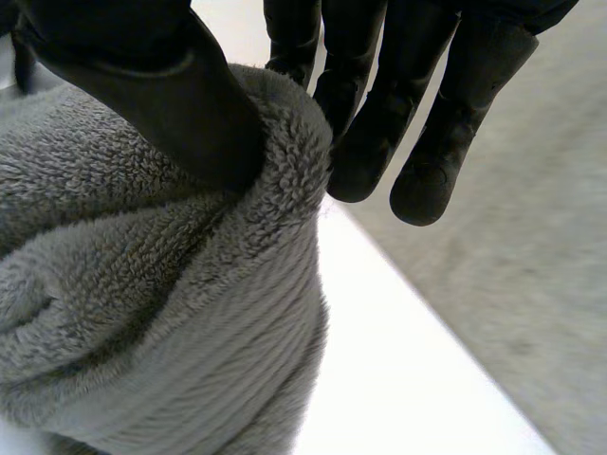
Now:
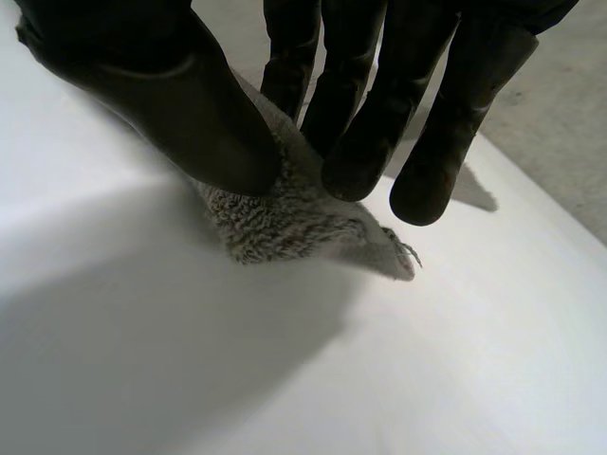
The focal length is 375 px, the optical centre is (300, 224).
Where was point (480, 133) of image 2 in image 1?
[487, 374]
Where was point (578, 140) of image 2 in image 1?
[590, 409]
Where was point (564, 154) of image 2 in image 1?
[577, 421]
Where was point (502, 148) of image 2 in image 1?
[510, 396]
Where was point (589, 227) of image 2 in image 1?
out of view
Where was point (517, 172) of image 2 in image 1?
[527, 434]
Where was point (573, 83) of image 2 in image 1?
[578, 350]
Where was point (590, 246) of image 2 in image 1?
out of view
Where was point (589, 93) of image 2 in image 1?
[595, 363]
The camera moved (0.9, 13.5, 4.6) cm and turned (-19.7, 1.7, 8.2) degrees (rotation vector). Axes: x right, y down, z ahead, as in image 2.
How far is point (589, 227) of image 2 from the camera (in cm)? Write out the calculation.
Match in image 1: out of view, so can't triangulate
Depth: about 56.7 cm
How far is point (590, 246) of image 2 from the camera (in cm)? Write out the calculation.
Match in image 1: out of view, so can't triangulate
Depth: about 49.0 cm
